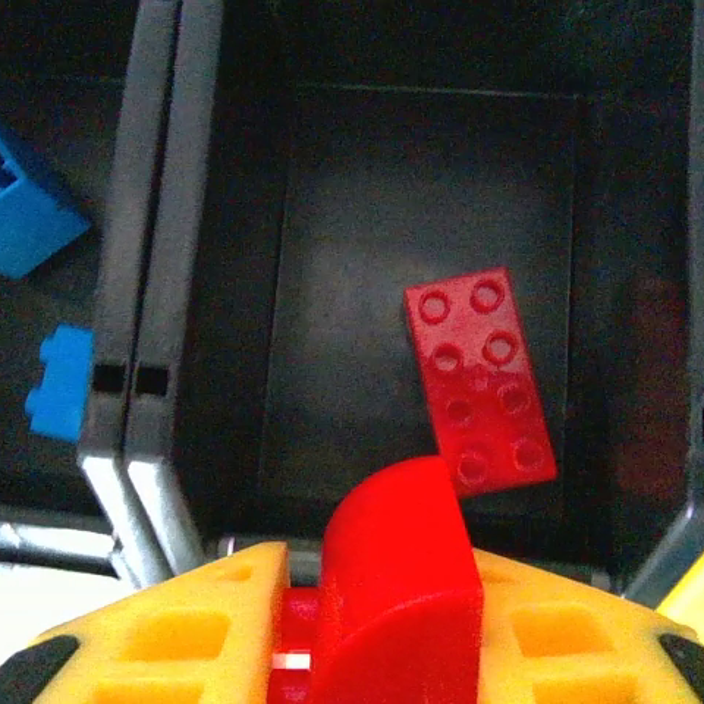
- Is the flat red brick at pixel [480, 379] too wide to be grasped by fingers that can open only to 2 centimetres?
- Yes
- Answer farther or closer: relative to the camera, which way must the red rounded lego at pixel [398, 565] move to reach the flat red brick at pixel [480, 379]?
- Farther
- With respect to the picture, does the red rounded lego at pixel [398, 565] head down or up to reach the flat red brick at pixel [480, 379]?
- Up
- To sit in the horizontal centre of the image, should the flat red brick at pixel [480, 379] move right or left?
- Left
